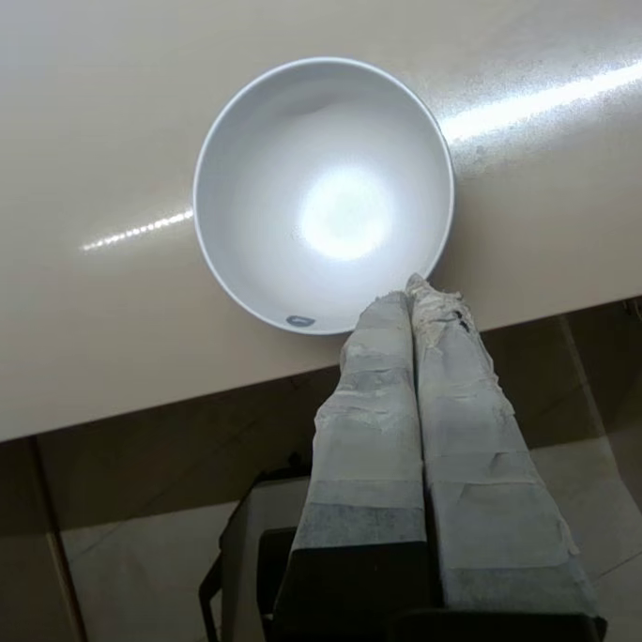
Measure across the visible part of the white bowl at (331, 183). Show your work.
Physical size ~ 11.3 cm
Edge pixels: (212, 270), (429, 113)
Size in the image = sqrt((429 - 212)**2 + (270 - 113)**2) = 268 px
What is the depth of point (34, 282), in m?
0.354
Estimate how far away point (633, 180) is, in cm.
28.0
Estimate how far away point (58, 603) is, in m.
1.486
